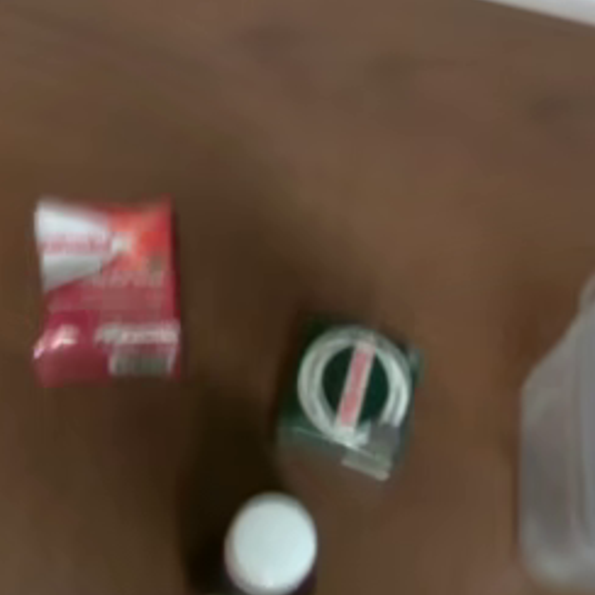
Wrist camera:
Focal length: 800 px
Q: Suppose the green Zam-Buk box @ [352, 374] gets the label 'smaller item' and the white cap @ [271, 537] gets 'larger item'. Is that labeling mistaken?
A: yes
Q: Which would leave more of the scene visible when the robot holds it up to its camera, the white cap @ [271, 537] or the green Zam-Buk box @ [352, 374]?
A: the white cap
